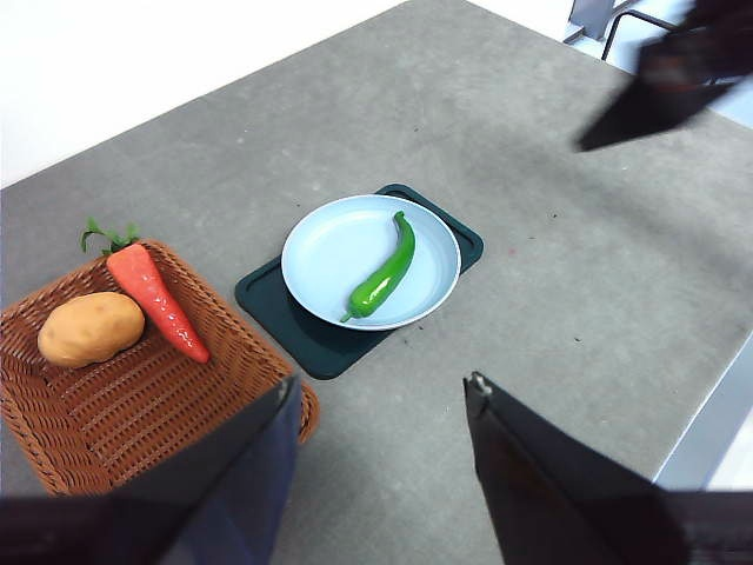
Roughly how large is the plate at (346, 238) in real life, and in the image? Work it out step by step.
Actual size: about 20.3 cm
Opposite edges: (281, 262), (460, 262)
Size in the image = 460 - 281 = 179 px
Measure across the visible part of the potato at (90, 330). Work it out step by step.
Actual size: about 6.3 cm
Opposite edges: (82, 297), (98, 362)
Size in the image = sqrt((98 - 82)^2 + (362 - 297)^2) = 67 px
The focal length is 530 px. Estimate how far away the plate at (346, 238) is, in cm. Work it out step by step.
Distance = focal length * actual size / size in the image = 530 * 20.3 / 179 = 60.1 cm
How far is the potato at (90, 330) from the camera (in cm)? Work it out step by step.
Distance = focal length * actual size / size in the image = 530 * 6.3 / 67 = 49.8 cm
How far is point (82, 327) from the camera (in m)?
0.486
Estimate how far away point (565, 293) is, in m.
0.610
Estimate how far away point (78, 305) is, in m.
0.495
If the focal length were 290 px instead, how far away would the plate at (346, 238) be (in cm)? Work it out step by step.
Distance = focal length * actual size / size in the image = 290 * 20.3 / 179 = 32.9 cm
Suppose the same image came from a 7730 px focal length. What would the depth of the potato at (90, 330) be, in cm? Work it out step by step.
Distance = focal length * actual size / size in the image = 7730 * 6.3 / 67 = 726.9 cm
